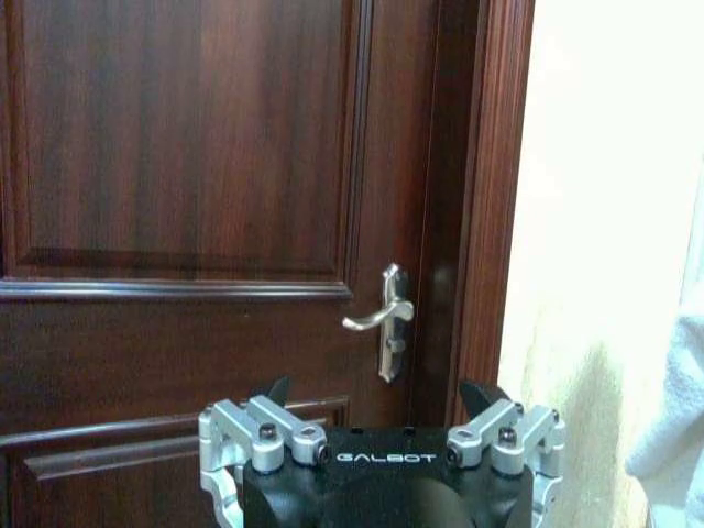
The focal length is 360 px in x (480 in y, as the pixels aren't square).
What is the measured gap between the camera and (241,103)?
1.555ft

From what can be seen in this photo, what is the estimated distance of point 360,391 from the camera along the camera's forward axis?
586 mm

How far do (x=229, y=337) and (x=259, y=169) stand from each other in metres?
0.180

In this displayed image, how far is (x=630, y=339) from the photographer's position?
68.7 centimetres

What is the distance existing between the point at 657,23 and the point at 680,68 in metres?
0.092

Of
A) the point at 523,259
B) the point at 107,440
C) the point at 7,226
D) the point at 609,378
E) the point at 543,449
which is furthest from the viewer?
the point at 609,378

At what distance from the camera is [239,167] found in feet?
1.583

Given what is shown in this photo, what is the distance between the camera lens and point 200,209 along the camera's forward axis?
47.0 centimetres

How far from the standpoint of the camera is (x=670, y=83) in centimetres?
64.7

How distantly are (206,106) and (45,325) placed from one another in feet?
0.897

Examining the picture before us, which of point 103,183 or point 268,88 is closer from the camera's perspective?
point 103,183

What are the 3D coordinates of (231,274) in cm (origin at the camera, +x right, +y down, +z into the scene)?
(-17.6, 0.6, 49.4)

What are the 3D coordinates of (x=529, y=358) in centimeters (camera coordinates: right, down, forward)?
(28.2, 11.0, 58.6)

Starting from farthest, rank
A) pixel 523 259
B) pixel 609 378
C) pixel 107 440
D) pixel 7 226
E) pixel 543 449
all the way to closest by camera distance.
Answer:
pixel 609 378, pixel 523 259, pixel 107 440, pixel 7 226, pixel 543 449

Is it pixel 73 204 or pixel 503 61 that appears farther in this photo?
pixel 503 61

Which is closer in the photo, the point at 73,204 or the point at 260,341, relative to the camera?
the point at 73,204

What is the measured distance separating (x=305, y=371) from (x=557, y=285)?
425mm

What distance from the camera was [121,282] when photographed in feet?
1.459

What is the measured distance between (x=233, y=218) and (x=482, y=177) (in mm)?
346

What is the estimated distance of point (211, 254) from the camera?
0.481m

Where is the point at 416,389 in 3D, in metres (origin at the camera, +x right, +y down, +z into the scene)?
(0.097, 0.152, 0.598)

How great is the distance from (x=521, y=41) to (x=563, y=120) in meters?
0.134

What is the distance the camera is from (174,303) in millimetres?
469
